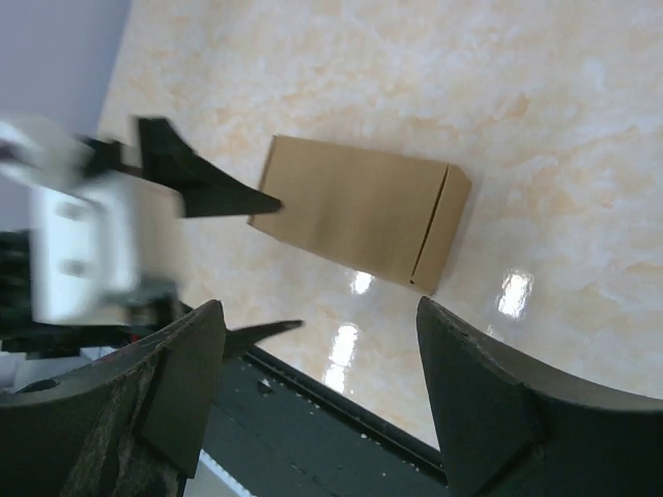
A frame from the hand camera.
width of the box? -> 93mm.
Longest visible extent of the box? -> 181mm.
